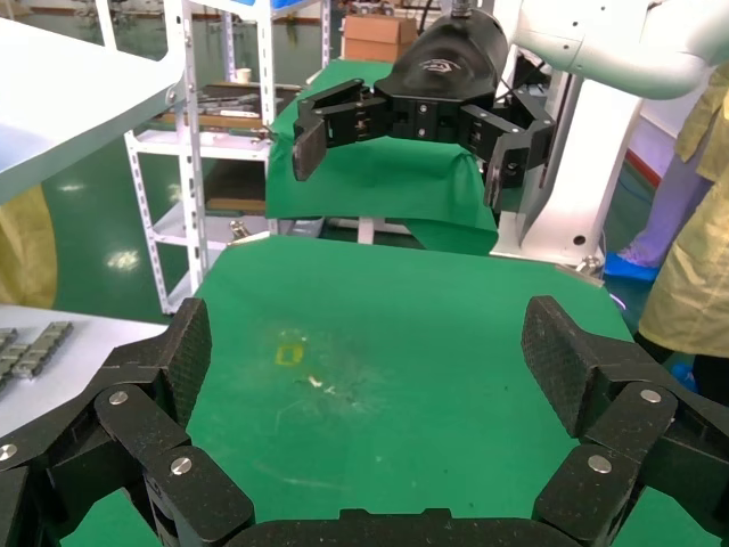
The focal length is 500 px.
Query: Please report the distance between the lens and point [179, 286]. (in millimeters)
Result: 1721 mm
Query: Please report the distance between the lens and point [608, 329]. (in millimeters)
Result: 681 mm
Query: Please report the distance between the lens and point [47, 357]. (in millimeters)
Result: 652 mm
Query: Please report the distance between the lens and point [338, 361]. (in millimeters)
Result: 584 mm
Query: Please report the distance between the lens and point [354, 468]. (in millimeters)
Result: 470 mm
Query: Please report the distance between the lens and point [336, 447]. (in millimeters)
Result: 488 mm
